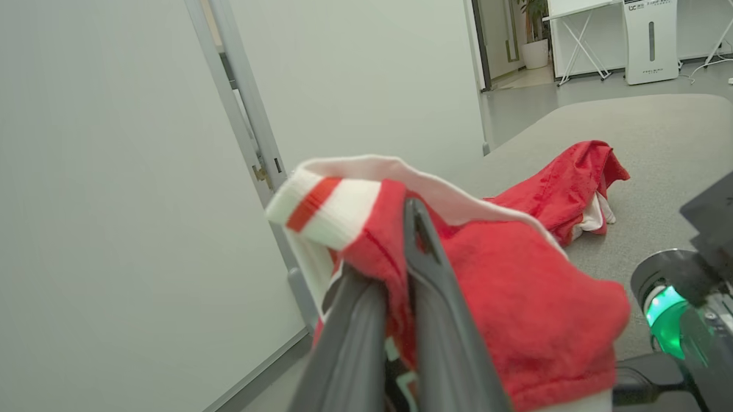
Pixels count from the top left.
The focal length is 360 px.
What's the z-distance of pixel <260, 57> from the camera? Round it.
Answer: 0.78 m
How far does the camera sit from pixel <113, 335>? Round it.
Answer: 0.64 m
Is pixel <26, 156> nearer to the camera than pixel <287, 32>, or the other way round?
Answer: pixel <26, 156>
